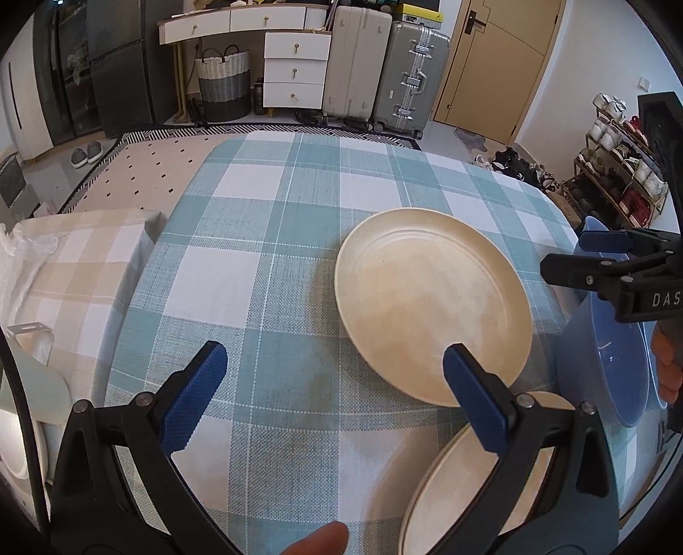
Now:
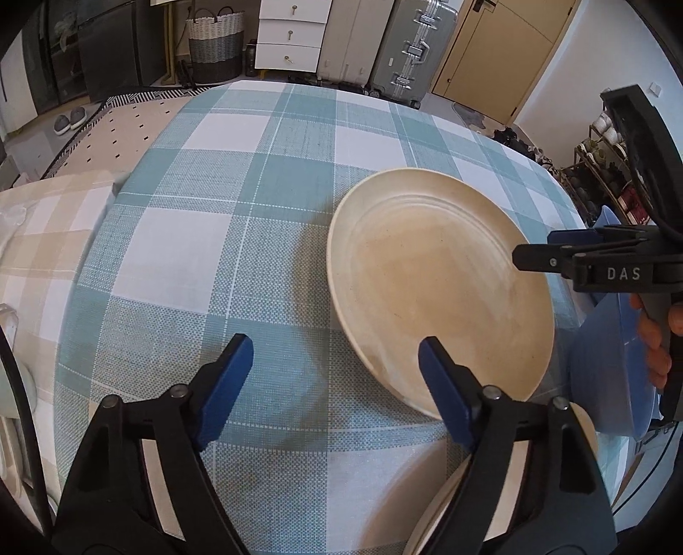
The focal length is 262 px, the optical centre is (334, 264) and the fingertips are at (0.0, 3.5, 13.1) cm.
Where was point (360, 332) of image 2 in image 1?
[363, 339]
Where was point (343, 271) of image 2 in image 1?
[348, 294]
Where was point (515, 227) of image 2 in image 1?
[497, 250]
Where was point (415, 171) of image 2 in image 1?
[407, 210]
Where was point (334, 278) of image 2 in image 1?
[341, 299]
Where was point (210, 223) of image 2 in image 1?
[243, 259]
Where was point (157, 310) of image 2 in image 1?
[204, 326]
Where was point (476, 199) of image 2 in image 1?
[462, 229]
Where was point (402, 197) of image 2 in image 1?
[397, 232]
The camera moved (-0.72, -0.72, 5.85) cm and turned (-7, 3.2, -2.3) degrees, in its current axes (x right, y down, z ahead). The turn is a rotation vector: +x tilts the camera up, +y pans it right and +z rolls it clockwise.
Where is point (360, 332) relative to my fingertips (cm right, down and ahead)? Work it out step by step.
Same point in image 1: (363, 339)
Lens distortion: small
Corrected for the turn = (363, 339) rotated by (7, -3.2, 2.3) degrees = (345, 306)
Shift in y = 306 - 332 = -26 px
Pixels from centre = 306 - 264 = 42 px
Depth = (focal length × move down - pixels from centre × move ahead) / shift = (262 × (-0.72) - 42 × 5.85) / (-26) = (-188.64 - 245.7) / (-26) = -434.34 / (-26) = 16.7 cm
Right of the camera = (x - centre x) × depth / focal length = (360 - 334) × 16.7 / 262 = 1.7 cm
Down from the camera = (y - centre y) × depth / focal length = (332 - 264) × 16.7 / 262 = 4.3 cm
From the fingertips = (right, down, depth) - fingertips = (1.7, 4.3, 16.7) - (0.0, 3.5, 13.1) = (1.7, 0.8, 3.6) cm
Is that point where the fingertips would close? no
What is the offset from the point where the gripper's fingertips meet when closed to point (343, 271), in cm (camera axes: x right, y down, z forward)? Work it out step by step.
Same point in image 1: (348, 294)
Lens distortion: small
Corrected for the turn = (348, 294) rotated by (7, -3.2, 2.3) degrees = (333, 262)
Shift in x = 333 - 343 = -10 px
Pixels from centre = 333 - 334 = -1 px
Depth = (focal length × move right - pixels from centre × move ahead) / shift = (262 × (-0.72) - (-1) × 5.85) / (-10) = (-188.64 - (-5.85)) / (-10) = -182.79 / (-10) = 18.3 cm
Right of the camera = (x - centre x) × depth / focal length = (343 - 334) × 18.3 / 262 = 0.6 cm
Down from the camera = (y - centre y) × depth / focal length = (271 - 264) × 18.3 / 262 = 0.5 cm
From the fingertips = (right, down, depth) - fingertips = (0.6, 0.5, 18.3) - (0.0, 3.5, 13.1) = (0.6, -3.0, 5.2) cm
Is that point where the fingertips would close? no
